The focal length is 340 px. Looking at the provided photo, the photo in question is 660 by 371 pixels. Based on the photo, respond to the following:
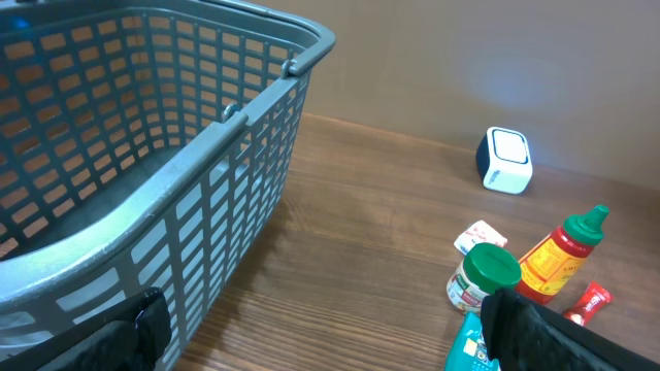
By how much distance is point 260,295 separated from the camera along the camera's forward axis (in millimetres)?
427

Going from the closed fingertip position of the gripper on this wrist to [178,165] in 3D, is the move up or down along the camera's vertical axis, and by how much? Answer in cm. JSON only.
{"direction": "up", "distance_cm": 4.5}

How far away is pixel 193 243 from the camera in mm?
247

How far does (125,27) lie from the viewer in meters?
0.433

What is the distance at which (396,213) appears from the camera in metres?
0.590

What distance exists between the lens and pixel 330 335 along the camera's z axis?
0.403 metres

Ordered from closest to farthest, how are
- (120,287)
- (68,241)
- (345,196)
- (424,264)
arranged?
(68,241), (120,287), (424,264), (345,196)

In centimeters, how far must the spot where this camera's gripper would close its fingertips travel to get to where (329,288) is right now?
37.1

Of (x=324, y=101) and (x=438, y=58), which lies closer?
(x=438, y=58)

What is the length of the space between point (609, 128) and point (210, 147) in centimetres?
88.6

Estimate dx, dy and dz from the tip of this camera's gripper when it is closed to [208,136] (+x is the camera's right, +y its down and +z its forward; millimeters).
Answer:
(-70, -63, 99)

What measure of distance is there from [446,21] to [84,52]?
0.602 meters

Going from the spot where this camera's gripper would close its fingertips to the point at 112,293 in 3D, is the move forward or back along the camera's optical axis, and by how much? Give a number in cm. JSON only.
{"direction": "forward", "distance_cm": 7.8}

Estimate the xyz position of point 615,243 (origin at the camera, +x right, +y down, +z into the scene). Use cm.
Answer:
(53.9, 10.9, 62.8)

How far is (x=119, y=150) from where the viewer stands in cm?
52.8

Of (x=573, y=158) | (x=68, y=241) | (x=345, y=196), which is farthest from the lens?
(x=573, y=158)

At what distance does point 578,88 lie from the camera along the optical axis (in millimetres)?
693

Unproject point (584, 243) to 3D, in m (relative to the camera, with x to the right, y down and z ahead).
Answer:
(0.300, 0.068, 0.393)

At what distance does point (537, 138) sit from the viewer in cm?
77.6

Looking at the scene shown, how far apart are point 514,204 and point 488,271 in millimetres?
317

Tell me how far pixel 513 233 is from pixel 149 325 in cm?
64.0

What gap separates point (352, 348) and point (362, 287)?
0.288 feet

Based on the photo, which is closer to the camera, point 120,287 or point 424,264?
point 120,287

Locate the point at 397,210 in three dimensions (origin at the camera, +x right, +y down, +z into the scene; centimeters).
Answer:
(11.8, 4.3, 59.6)

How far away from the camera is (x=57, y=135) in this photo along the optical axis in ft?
1.267

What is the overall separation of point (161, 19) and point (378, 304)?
48.8 centimetres

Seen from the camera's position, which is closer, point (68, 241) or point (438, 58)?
point (68, 241)
